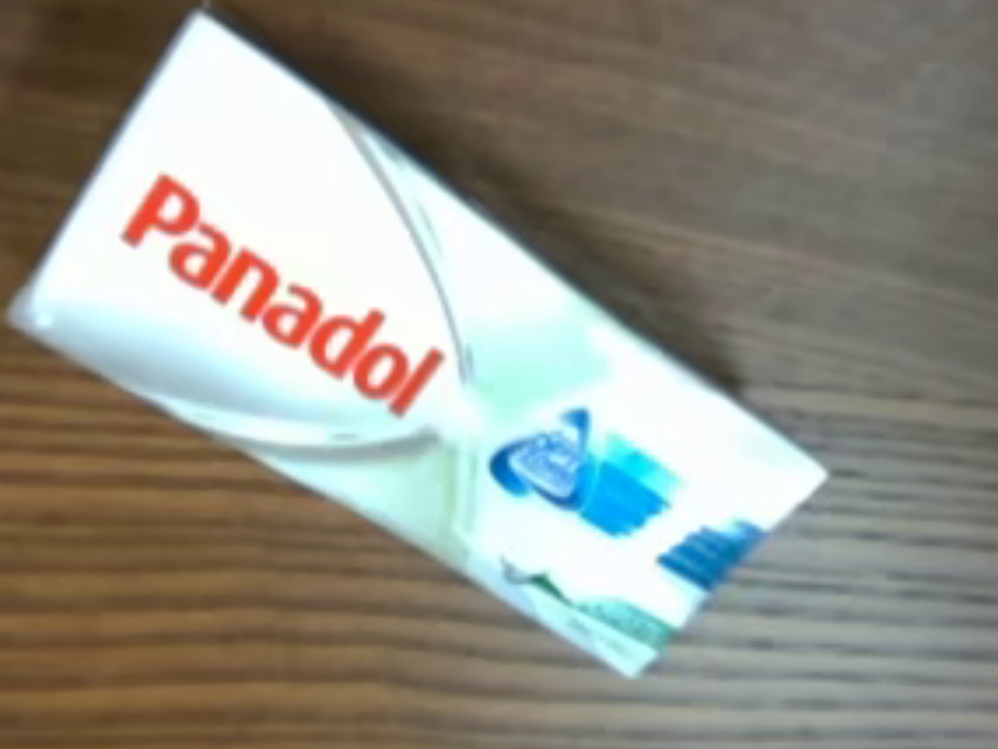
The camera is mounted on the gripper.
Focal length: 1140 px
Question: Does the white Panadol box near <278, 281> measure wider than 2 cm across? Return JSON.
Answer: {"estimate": true}

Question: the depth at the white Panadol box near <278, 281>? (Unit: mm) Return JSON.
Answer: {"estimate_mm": 158}

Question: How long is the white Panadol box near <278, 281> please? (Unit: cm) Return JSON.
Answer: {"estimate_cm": 11.7}

